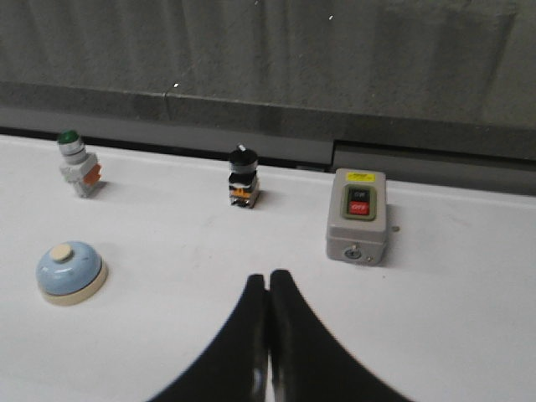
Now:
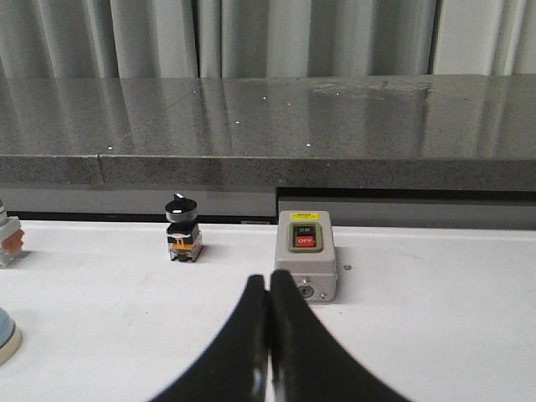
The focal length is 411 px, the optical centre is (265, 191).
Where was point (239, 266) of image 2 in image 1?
[293, 217]
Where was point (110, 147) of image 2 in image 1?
[176, 84]
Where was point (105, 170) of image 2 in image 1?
[171, 109]
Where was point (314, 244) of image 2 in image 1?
[367, 212]
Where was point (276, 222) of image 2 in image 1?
[331, 172]
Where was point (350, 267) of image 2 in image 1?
[398, 228]
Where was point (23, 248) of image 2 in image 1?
[101, 179]
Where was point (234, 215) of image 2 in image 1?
[290, 159]
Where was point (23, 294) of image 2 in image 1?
[106, 225]
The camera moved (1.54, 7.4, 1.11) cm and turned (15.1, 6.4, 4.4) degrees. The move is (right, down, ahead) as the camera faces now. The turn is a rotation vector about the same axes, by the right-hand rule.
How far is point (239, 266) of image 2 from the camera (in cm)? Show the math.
Same point in image 1: (293, 217)
Lens distortion: small
With the camera's turn undone = (293, 217) rotated by (-15.1, -6.4, -4.4) degrees = (253, 330)
Shift in y = 330 - 266 = 64 px
Pixels from centre = 330 - 191 = 139 px
Depth = (focal length * move down - pixels from centre * move ahead) / shift = (411 * 7.4 - 139 * 1.11) / 64 = (3041.4 - 154.29) / 64 = 2887.11 / 64 = 45.1 cm
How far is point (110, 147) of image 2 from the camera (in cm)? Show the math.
Same point in image 1: (176, 84)
Lens distortion: small
With the camera's turn undone = (176, 84) rotated by (-15.1, -6.4, -4.4) degrees = (126, 202)
Shift in y = 202 - 147 = 55 px
Pixels from centre = 202 - 191 = 11 px
Depth = (focal length * move down - pixels from centre * move ahead) / shift = (411 * 7.4 - 11 * 1.11) / 55 = (3041.4 - 12.21) / 55 = 3029.19 / 55 = 55.1 cm
